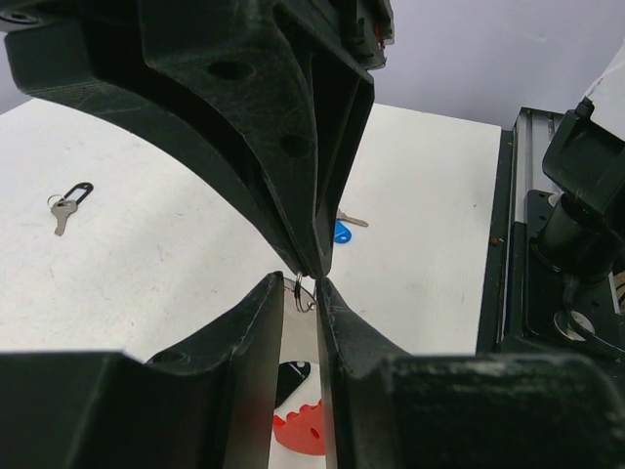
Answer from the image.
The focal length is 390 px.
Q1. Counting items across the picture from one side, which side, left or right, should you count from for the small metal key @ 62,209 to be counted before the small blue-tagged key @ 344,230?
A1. left

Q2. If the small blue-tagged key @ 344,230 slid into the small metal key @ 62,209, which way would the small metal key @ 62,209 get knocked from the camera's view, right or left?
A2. left

